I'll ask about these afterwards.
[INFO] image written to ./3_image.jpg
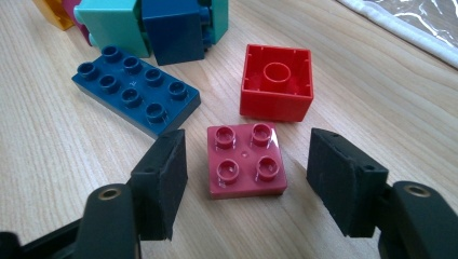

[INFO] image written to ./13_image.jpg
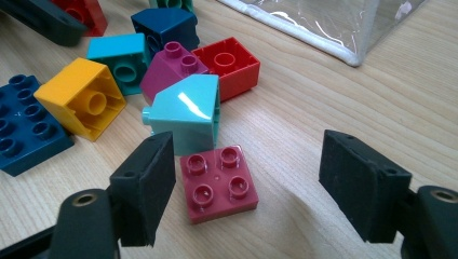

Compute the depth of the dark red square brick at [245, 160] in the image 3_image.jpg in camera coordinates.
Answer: Approximately 4.0 inches
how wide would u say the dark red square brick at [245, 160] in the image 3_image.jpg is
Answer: Approximately 1.2 inches
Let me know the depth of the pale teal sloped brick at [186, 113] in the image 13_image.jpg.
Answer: Approximately 4.2 inches
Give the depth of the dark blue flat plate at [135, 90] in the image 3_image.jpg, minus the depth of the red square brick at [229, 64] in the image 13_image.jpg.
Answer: -1.0 inches
